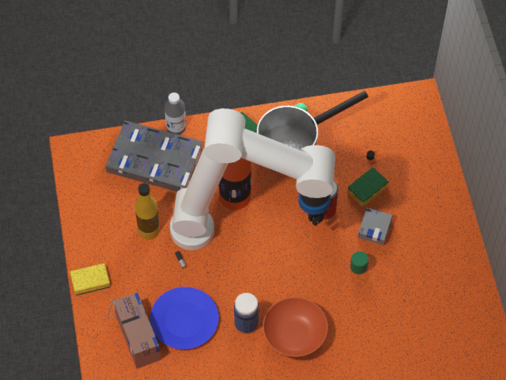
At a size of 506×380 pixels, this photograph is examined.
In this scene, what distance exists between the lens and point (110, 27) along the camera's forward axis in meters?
5.305

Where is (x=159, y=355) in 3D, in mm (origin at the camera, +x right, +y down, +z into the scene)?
(-243, 430, 3816)

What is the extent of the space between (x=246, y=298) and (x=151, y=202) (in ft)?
1.191

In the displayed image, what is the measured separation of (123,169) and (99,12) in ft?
4.567

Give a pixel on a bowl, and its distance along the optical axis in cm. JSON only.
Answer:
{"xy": [295, 326], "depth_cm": 388.9}

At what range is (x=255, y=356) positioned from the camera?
12.629 ft

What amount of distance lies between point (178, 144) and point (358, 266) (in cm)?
62.9

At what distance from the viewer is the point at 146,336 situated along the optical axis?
148.49 inches

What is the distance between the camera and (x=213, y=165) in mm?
3648

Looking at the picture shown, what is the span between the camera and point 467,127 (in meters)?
3.996

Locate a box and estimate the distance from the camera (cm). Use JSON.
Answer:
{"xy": [137, 330], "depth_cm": 378.0}

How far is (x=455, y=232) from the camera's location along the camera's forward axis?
403.7cm

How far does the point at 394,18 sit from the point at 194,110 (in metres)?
0.824

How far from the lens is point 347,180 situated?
411.7 centimetres

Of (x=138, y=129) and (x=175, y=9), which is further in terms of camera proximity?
(x=175, y=9)

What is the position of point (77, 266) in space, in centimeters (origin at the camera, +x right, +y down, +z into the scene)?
(-47.4, 20.7, 397.9)

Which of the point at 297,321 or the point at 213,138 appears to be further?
the point at 297,321

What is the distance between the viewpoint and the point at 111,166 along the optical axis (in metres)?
4.098
